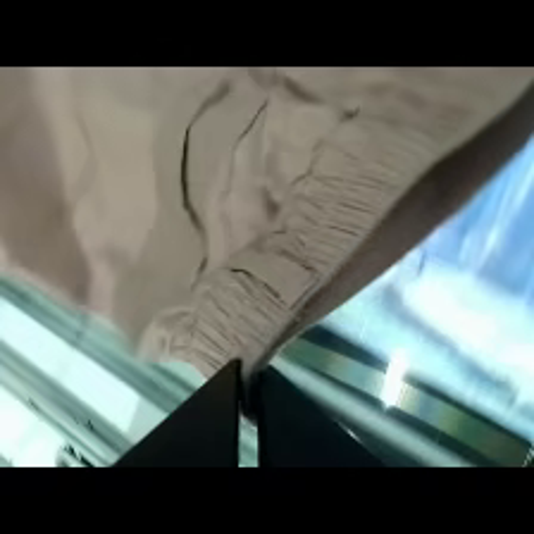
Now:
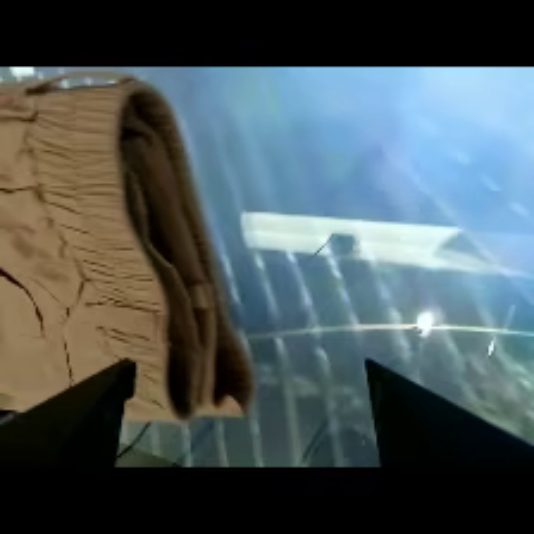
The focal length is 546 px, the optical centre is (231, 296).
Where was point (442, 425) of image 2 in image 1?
on the gripper
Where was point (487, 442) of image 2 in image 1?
on the gripper
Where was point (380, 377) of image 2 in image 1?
on the gripper
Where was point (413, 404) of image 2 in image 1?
on the gripper
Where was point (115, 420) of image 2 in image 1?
on the gripper
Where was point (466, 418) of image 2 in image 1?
on the gripper
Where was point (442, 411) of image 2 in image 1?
on the gripper
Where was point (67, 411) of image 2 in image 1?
on the gripper
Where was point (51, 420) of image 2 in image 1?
on the gripper
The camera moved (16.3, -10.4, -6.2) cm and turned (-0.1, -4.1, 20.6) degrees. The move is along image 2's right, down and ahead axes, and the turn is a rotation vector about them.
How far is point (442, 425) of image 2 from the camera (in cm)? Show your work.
Match in image 1: it moves with the camera, so can't triangulate
Estimated depth ≈ 12.0 cm
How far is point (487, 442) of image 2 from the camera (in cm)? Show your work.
Match in image 1: it moves with the camera, so can't triangulate
Estimated depth ≈ 11.2 cm
